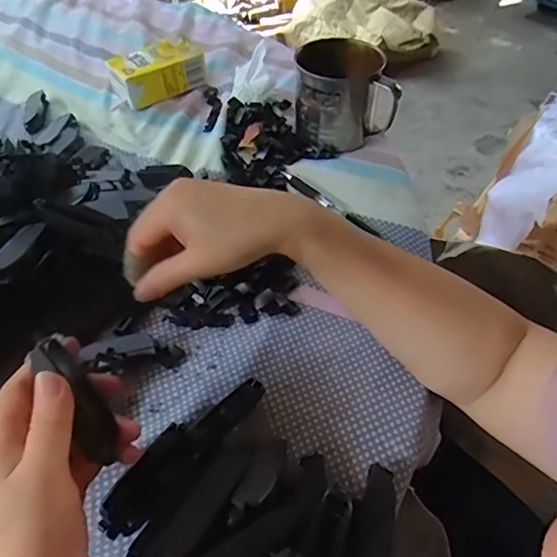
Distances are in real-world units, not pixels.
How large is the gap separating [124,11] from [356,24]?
1.850 m

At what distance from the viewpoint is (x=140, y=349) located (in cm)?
38.1

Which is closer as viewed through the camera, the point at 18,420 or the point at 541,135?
the point at 18,420

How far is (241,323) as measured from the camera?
1.351 ft

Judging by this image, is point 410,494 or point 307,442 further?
point 410,494

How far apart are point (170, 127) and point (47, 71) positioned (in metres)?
0.242

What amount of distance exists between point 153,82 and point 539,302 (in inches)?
25.04

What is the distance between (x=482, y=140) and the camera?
201.6cm

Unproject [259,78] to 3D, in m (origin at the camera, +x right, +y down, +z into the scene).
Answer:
(-0.022, -0.232, 0.586)

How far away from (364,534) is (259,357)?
143 millimetres

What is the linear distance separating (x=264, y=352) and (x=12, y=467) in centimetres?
19.4

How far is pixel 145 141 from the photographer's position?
0.579 meters

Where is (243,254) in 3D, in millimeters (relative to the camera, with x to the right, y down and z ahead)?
(-22, -15, 314)

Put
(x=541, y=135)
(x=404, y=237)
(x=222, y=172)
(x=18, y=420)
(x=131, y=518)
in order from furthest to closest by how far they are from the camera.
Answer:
(x=541, y=135)
(x=222, y=172)
(x=404, y=237)
(x=131, y=518)
(x=18, y=420)

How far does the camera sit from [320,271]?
0.336 m

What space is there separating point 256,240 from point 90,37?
2.039 feet

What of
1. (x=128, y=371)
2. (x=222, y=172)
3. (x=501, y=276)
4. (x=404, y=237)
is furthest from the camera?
(x=501, y=276)

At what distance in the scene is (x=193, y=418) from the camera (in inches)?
14.02

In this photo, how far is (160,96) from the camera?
632 millimetres

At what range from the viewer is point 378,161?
1.816 feet

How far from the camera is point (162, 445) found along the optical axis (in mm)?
327

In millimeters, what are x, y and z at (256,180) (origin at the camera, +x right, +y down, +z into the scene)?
(-22, -102, 522)
